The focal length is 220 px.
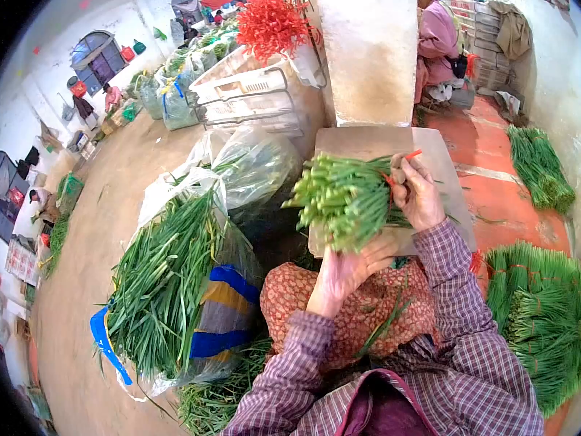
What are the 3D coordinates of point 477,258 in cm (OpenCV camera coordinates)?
(76.4, 16.8, 67.0)

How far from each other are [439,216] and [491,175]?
3.747 feet

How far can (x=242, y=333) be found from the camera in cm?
59.4

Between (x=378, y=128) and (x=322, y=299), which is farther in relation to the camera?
(x=378, y=128)

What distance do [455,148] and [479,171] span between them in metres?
0.202

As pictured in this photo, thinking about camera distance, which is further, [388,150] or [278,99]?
[278,99]

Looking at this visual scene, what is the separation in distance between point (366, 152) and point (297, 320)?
50.1 centimetres

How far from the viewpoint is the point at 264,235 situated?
0.860 metres

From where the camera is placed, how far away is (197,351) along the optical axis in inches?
14.27

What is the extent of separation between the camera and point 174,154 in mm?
1662

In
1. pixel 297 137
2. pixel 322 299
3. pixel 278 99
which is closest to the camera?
pixel 322 299

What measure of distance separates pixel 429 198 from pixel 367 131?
0.474 meters

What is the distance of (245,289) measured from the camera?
2.048 ft

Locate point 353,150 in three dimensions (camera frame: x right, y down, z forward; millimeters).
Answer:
(187, -205, 633)

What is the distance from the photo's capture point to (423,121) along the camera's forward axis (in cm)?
112.6

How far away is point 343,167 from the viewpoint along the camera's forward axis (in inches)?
10.06

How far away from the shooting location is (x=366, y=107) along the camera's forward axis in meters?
0.644

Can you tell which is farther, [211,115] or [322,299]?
[211,115]

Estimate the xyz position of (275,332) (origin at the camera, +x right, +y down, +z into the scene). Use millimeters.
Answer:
(-38, 250, 443)

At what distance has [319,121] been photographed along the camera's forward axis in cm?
104.5

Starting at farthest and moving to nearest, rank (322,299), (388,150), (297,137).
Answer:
(297,137) > (388,150) > (322,299)

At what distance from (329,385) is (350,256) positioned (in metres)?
0.283

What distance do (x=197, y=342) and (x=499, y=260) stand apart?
3.476 feet
